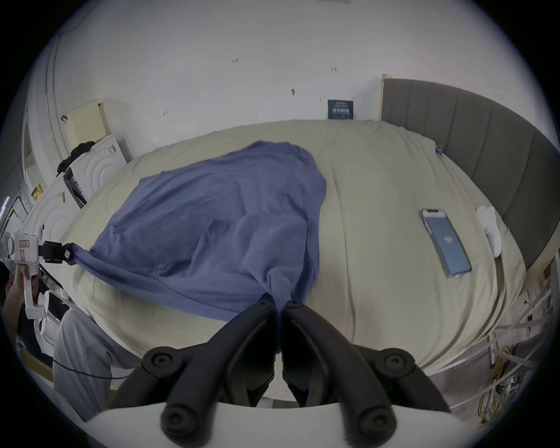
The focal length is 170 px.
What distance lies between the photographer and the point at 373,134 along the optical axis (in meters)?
0.54

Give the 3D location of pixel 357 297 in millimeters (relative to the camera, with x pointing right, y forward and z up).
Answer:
(94, 174, -89)

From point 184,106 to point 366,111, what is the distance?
1.31 meters

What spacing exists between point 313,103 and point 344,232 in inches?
41.01

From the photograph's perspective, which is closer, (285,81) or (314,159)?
(314,159)

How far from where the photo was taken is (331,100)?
860mm

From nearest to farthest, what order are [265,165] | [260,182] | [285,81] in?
[260,182] → [265,165] → [285,81]

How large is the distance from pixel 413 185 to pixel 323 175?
225mm

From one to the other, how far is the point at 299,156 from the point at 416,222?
315 millimetres

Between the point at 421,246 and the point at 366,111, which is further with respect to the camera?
the point at 366,111

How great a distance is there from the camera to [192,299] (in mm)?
177

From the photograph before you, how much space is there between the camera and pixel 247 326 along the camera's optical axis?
0.228 ft

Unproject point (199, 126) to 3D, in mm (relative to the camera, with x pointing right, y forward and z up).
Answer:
(-602, 1007, 733)

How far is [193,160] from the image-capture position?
0.55 m

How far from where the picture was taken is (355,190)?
309 millimetres

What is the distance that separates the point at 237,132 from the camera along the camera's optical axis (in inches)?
31.26

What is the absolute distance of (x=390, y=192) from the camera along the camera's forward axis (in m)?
0.29

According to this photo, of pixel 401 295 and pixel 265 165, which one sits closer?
pixel 401 295

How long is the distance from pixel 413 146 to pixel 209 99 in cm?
122.1

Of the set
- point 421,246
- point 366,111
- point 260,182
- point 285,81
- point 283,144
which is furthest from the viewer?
point 366,111

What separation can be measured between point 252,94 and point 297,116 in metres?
0.34

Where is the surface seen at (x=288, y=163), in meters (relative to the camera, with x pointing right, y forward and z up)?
(0.019, 0.382, 0.146)

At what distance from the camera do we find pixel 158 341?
15.0 cm
